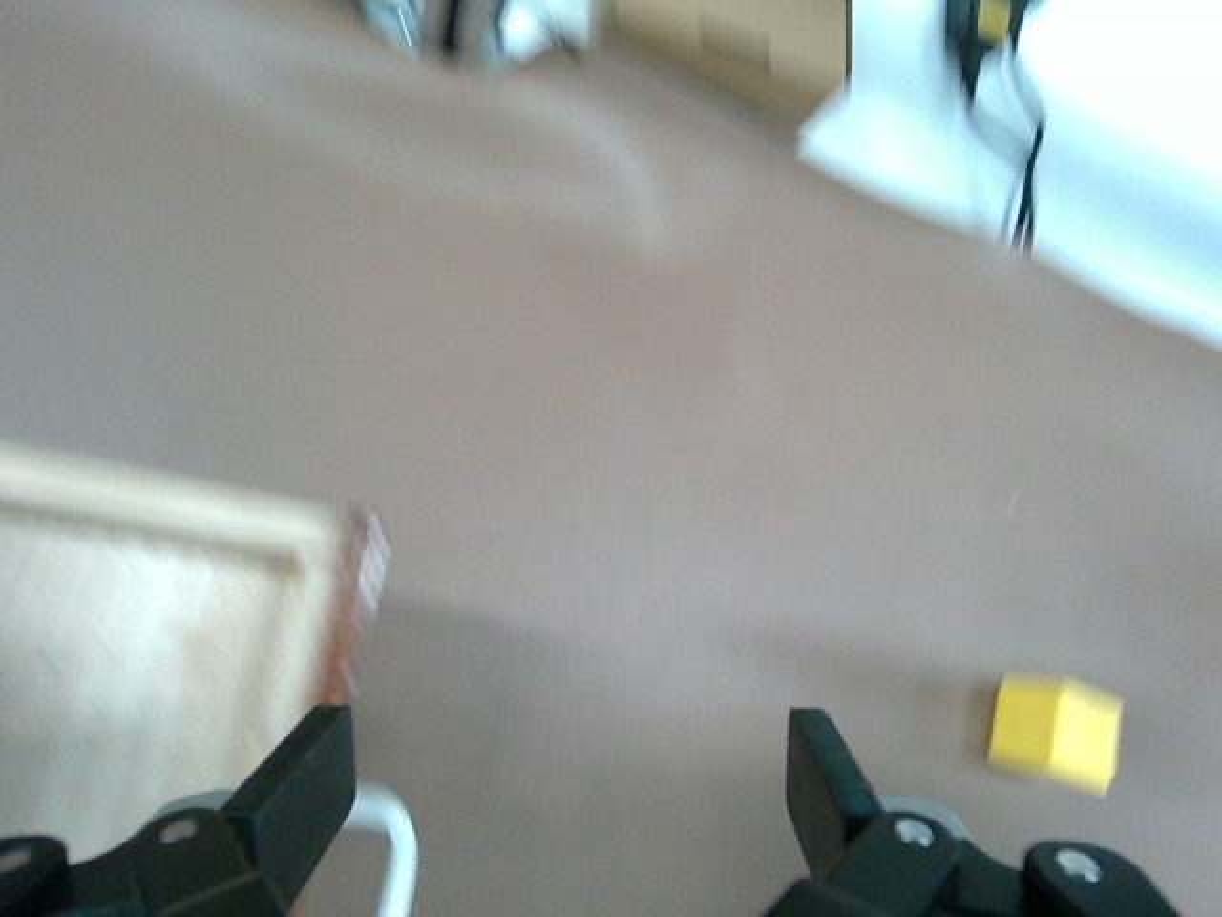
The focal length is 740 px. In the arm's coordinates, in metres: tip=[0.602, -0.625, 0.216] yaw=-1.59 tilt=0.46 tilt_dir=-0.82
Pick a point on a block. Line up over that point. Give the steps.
Block: pixel (1054, 725)
Going straight down, the gripper lands at: (449, 688)
Error right in the picture ≈ 0.352 m
Error up in the picture ≈ -0.034 m
Picture right, in the arm's axes = (cos(yaw), sin(yaw)) = (cos(-1.59), sin(-1.59)) = (-0.019, -1.000)
Picture up, in the arm's axes = (-sin(yaw), cos(yaw)) = (1.000, -0.019)
Move = error right * picture right + error up * picture up = 0.352 * (-0.019, -1.000) + (-0.034) * (1.000, -0.019) = (-0.041, -0.351) m
New position = tip + move = (0.602, -0.625) + (-0.041, -0.351) = (0.561, -0.976) m
Length of the move = sqrt((-0.041)^2 + (-0.351)^2) = 0.353 m
Lined up before moving (within 0.02 m)? 0.353 >= 0.02, so no
